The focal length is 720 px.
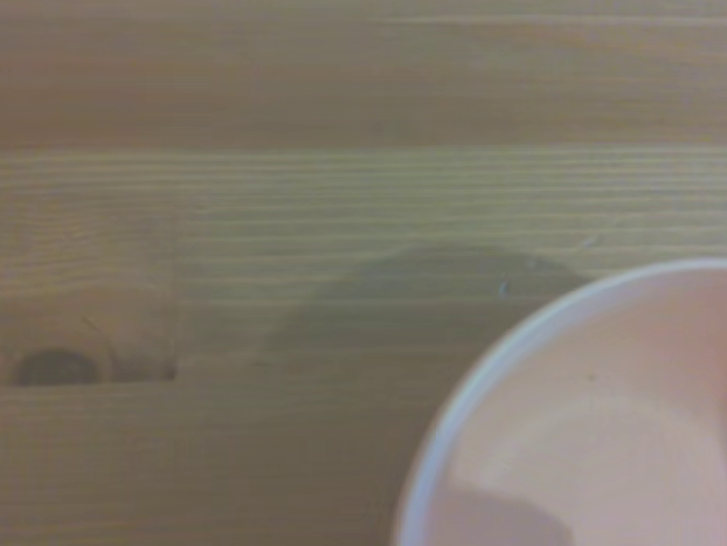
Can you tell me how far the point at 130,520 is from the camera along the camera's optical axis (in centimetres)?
17.1

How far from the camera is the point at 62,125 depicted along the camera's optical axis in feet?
0.605

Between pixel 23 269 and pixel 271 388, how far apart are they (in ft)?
0.221

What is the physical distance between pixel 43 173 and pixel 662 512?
0.570 feet

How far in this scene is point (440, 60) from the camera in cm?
19.8

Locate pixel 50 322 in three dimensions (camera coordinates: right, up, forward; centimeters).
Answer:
(-7.6, -1.2, 17.6)

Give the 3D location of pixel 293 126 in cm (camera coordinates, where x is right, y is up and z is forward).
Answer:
(-1.8, 3.9, 19.1)

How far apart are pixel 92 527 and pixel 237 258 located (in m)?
0.072

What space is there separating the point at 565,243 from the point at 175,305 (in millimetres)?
103

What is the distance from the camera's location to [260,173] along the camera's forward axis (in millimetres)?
188

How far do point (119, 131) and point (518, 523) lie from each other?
13.9cm

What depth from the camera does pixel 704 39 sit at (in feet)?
0.679

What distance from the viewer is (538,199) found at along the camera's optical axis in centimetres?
19.4

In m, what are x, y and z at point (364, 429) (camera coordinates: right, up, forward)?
(0.000, -0.039, 0.179)

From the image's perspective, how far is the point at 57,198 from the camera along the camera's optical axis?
7.14 inches

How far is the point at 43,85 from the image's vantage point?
0.609 feet

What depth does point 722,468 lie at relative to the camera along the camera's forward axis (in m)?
0.177

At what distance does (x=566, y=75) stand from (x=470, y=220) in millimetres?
50
